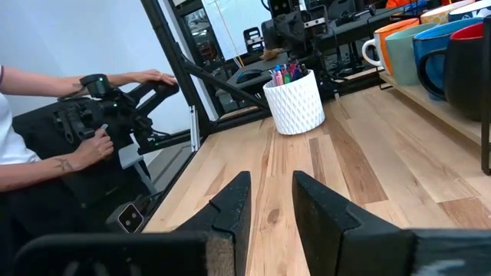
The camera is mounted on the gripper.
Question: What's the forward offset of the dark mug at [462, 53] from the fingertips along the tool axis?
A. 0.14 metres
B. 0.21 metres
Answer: B. 0.21 metres

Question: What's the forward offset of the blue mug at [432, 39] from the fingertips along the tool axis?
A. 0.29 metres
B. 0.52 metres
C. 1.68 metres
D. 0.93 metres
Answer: A. 0.29 metres

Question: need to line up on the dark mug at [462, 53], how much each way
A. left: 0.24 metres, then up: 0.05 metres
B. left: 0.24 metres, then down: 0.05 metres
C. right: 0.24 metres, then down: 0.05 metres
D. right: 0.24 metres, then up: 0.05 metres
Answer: D. right: 0.24 metres, then up: 0.05 metres

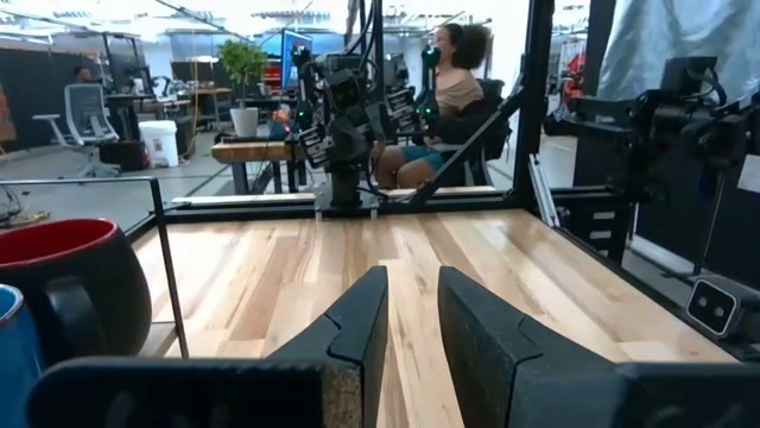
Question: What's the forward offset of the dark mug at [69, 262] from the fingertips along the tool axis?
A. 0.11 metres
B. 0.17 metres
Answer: A. 0.11 metres

